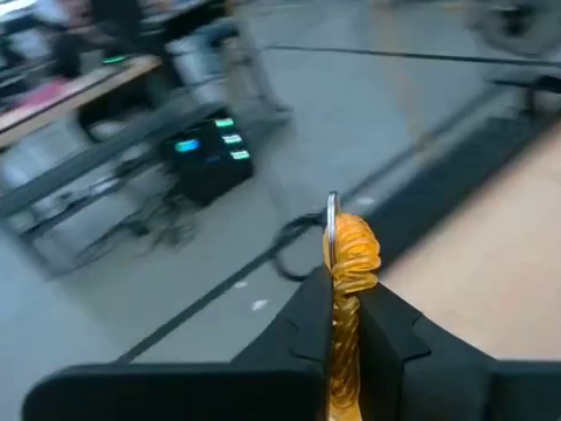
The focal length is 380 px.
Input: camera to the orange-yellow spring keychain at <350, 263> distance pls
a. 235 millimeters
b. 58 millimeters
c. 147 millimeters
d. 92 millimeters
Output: d. 92 millimeters
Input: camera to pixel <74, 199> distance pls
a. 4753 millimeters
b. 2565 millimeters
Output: b. 2565 millimeters
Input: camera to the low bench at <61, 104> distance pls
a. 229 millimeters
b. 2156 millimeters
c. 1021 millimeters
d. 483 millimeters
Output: b. 2156 millimeters
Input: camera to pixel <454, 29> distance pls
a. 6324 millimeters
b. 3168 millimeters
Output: b. 3168 millimeters
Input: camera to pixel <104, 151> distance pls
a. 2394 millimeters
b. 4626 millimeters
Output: a. 2394 millimeters
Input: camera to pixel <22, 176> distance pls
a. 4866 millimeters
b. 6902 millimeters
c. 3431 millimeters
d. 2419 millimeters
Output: d. 2419 millimeters
